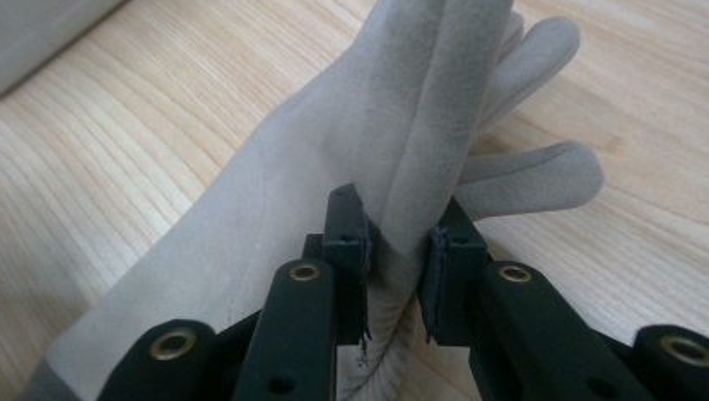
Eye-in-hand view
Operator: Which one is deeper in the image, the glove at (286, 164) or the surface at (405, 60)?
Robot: the glove at (286, 164)
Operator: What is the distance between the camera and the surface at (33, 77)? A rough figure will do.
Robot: roughly 181 mm
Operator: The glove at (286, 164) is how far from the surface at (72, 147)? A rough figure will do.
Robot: roughly 108 mm
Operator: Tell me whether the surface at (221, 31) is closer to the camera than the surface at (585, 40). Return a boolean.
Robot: false
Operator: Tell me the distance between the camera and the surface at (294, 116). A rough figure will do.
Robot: roughly 142 mm
